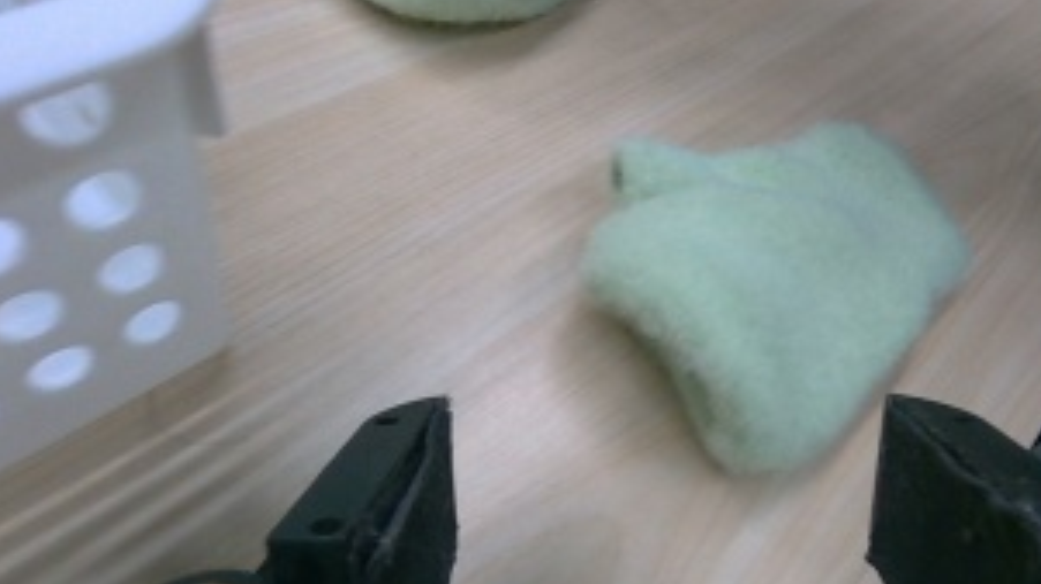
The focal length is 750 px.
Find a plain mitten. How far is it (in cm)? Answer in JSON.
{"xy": [776, 292], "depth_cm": 15.9}
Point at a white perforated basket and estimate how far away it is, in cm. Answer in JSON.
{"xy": [29, 240], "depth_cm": 9.5}
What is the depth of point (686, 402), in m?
0.164
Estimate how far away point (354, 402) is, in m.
0.151
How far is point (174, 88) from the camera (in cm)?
9.4
